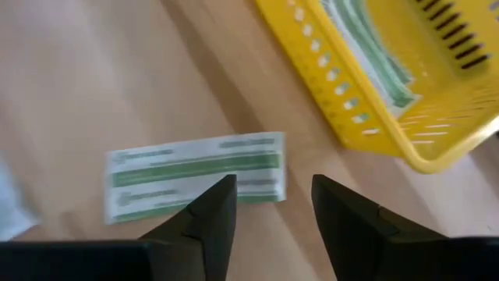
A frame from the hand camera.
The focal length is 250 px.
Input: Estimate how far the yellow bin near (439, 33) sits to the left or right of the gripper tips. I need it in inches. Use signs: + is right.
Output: 3.9
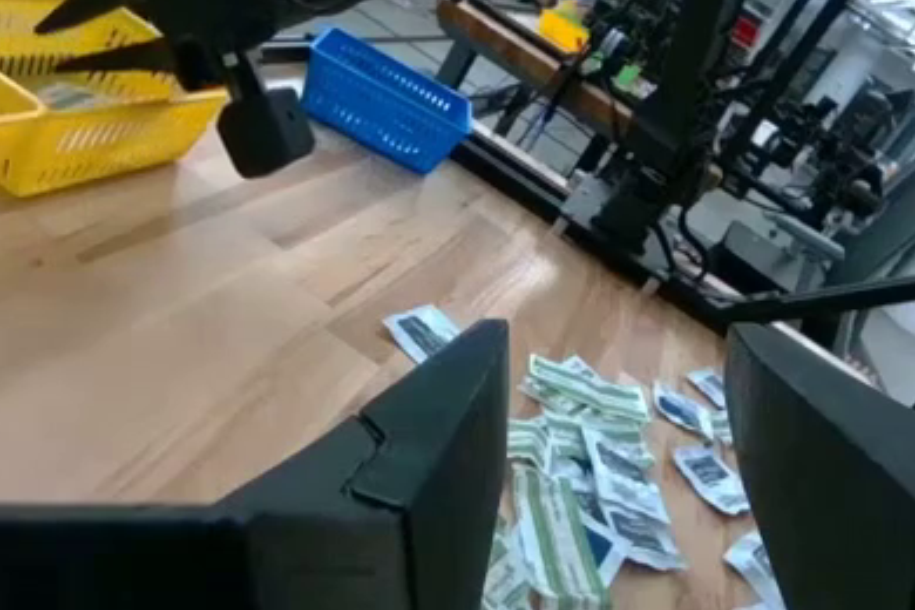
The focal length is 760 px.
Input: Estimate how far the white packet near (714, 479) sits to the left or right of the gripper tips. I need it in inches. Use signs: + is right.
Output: 3.8
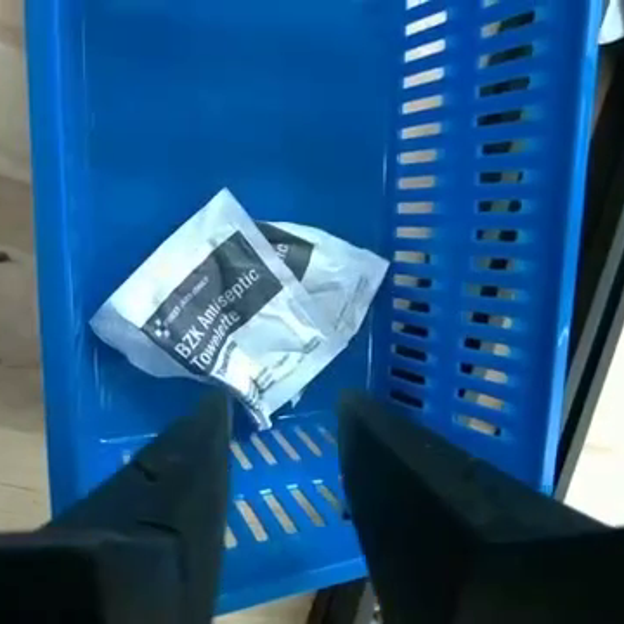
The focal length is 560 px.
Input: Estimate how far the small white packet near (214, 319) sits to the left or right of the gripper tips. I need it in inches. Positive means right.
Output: -0.6
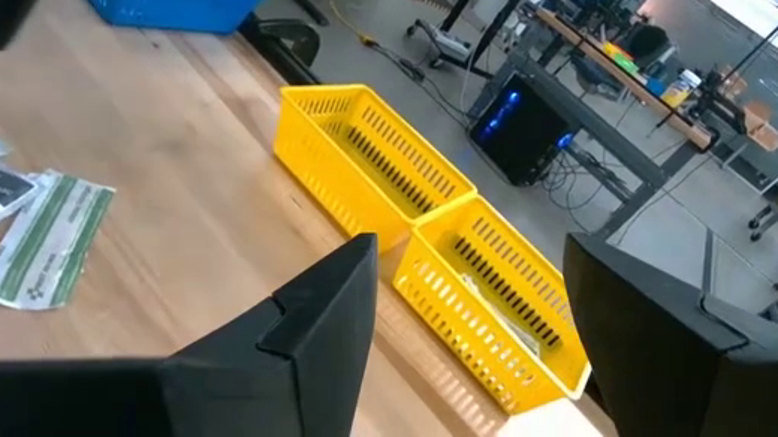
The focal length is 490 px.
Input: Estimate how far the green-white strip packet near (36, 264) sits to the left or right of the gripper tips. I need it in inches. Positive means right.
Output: -8.0
